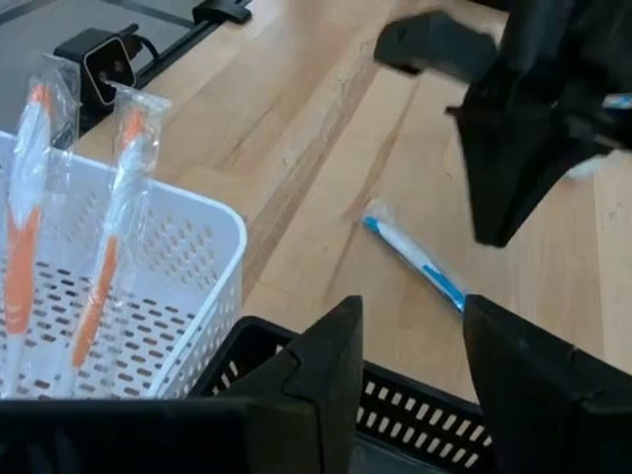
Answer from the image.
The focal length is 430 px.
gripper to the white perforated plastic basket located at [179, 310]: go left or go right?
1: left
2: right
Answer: 1: left
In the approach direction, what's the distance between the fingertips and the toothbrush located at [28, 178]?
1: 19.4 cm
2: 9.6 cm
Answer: 2: 9.6 cm
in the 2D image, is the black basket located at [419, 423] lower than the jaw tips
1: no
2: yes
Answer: 2: yes
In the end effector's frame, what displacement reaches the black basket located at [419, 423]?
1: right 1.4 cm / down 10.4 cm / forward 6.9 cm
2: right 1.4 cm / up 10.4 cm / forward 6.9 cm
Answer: 1: right 1.4 cm / down 10.4 cm / forward 6.9 cm
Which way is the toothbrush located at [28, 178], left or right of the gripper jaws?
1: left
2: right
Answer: 1: left
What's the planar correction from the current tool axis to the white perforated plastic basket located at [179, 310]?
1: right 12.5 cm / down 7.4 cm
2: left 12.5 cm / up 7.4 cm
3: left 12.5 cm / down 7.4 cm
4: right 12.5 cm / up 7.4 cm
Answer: 3: left 12.5 cm / down 7.4 cm
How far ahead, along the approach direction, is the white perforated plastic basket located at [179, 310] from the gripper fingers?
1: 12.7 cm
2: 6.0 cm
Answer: 1: 12.7 cm
